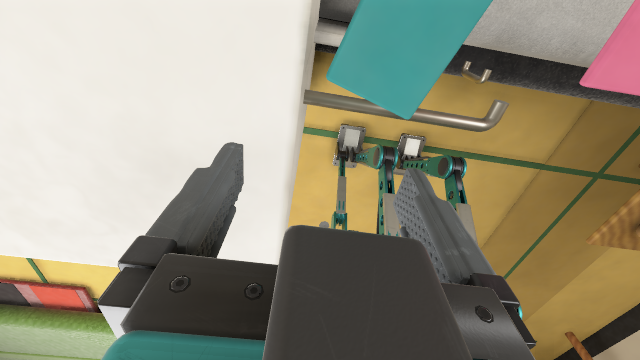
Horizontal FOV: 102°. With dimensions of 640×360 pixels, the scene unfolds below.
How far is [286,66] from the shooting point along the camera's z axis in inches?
7.14

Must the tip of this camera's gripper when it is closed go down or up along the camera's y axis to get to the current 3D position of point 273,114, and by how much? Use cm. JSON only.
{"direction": "up", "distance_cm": 4.8}

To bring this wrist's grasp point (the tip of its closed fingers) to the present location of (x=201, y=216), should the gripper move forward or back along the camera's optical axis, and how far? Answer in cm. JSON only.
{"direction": "back", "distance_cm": 6.2}

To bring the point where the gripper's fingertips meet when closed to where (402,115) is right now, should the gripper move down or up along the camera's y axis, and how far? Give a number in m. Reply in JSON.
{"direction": "up", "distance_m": 0.045}

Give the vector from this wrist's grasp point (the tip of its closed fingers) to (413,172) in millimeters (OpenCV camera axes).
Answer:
(52, -2, -8)

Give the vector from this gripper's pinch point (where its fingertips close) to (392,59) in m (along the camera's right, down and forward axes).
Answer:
(0.045, -0.076, 0.012)

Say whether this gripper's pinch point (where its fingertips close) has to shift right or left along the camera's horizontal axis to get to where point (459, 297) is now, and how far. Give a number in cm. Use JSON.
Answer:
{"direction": "right", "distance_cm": 3.7}

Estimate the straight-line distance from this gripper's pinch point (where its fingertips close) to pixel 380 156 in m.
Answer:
0.597

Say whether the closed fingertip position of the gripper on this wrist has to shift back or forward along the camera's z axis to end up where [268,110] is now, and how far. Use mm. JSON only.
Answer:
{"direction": "forward", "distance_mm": 41}

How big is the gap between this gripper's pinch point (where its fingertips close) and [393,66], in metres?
0.087

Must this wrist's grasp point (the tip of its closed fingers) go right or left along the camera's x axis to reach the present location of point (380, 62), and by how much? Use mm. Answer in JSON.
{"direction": "right", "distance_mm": 38}

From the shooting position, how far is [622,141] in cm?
117.5

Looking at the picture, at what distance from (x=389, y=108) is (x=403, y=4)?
6.2 centimetres

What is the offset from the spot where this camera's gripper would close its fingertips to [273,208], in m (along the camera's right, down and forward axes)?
(-0.047, 0.030, 0.096)

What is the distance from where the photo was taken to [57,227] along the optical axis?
27.3 centimetres

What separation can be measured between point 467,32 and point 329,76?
0.290 ft

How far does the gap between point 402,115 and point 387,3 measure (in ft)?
0.233

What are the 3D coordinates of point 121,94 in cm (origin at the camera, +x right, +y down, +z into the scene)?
(-14.7, -6.3, 19.4)

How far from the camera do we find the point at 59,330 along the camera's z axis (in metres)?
1.849

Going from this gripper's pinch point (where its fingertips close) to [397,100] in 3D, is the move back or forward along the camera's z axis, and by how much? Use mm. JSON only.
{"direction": "forward", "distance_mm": 27}
